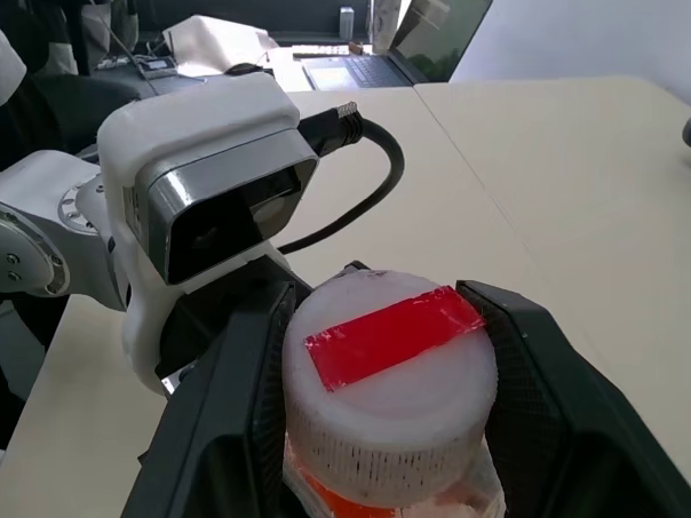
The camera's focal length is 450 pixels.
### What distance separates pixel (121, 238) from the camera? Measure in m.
Roughly 0.119 m from the viewpoint.

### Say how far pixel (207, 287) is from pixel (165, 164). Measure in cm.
About 6.1 cm, straight-line.

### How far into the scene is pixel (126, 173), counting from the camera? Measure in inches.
I'd say 3.8 in.

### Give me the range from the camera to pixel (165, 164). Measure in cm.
9.7 cm or so.

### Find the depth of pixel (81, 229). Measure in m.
I'd estimate 0.194 m.

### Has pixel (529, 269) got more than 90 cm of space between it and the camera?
No

